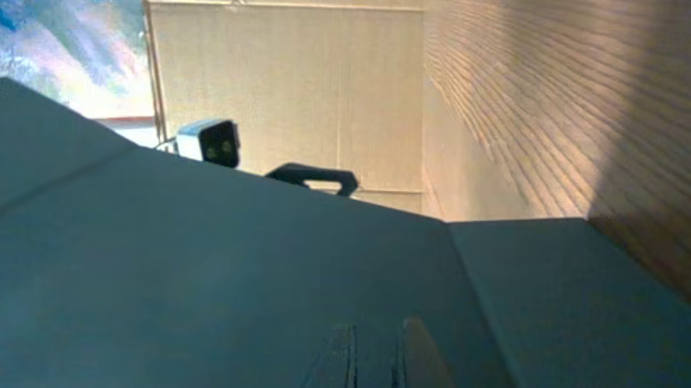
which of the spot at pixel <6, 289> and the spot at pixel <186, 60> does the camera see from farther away The spot at pixel <186, 60>
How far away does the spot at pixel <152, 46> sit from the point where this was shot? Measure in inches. Approximately 35.0 inches
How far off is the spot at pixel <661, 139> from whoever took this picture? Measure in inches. Approximately 7.4 inches
